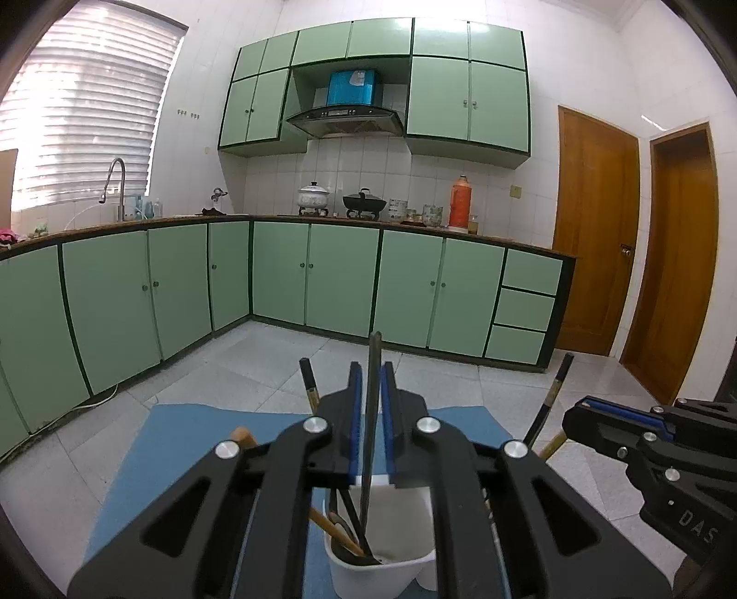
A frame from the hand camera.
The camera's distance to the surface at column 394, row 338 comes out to 1.78m.
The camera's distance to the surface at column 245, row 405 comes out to 1.12m.
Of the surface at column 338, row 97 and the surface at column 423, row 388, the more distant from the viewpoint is the surface at column 338, row 97.
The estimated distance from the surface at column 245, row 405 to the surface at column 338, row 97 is 2.07m.
